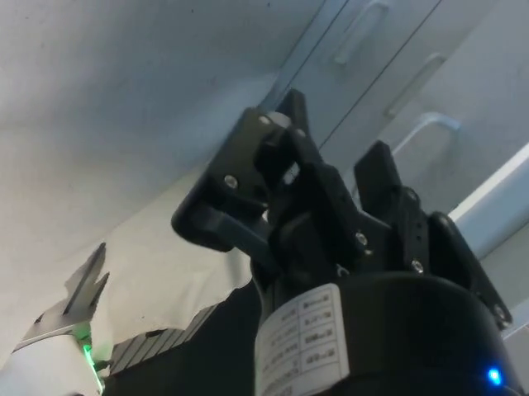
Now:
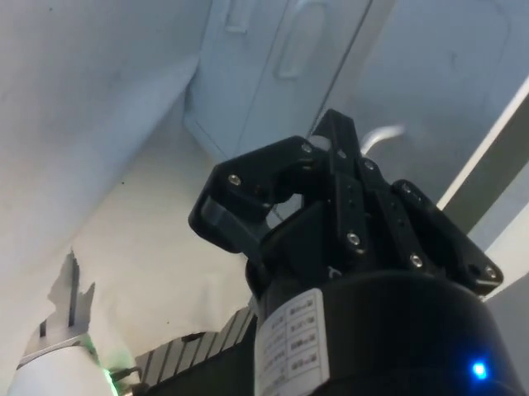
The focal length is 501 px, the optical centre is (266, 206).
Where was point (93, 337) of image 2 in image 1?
[94, 326]
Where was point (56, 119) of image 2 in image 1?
[151, 114]
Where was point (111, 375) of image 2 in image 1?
[94, 365]
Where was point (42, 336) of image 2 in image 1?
[37, 322]
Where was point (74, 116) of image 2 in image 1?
[166, 114]
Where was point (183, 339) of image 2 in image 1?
[146, 334]
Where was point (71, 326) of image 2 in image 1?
[65, 314]
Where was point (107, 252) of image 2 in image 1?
[131, 243]
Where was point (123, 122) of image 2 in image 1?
[202, 125]
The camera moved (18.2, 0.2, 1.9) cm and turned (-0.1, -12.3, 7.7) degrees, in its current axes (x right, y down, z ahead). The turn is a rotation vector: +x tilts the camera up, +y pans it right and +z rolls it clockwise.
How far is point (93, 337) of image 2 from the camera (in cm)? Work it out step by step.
Same point in image 1: (94, 326)
Lens distortion: small
With the camera's turn undone = (94, 326) rotated by (0.1, 12.3, -7.7) degrees = (224, 334)
Parallax in x = 224 − 93 = 131 px
Pixels from centre = 224 − 266 = -42 px
Depth = (focal length × move right − pixels from centre × move ahead) / parallax = (501 × 18.2 − (-42) × 1.9) / 131 = (9118.2 − (-79.8)) / 131 = 9198 / 131 = 70.2 cm
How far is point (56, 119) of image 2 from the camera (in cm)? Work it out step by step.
Same point in image 1: (151, 114)
Lens distortion: small
With the camera's turn undone = (151, 114) rotated by (0.1, 12.3, -7.7) degrees = (249, 124)
Parallax in x = 249 − 56 = 193 px
Pixels from centre = 249 − 266 = -17 px
Depth = (focal length × move right − pixels from centre × move ahead) / parallax = (501 × 18.2 − (-17) × 1.9) / 193 = (9118.2 − (-32.3)) / 193 = 9150.5 / 193 = 47.4 cm
